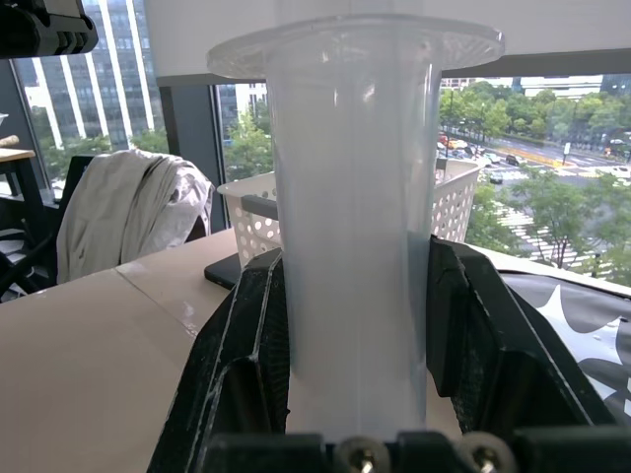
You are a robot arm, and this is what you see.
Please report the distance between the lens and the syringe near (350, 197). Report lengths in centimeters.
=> 7.4 centimeters
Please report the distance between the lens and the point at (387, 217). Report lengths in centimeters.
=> 7.6 centimeters
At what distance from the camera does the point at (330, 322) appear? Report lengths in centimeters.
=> 8.1 centimeters
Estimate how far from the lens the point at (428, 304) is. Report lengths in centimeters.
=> 8.3 centimeters
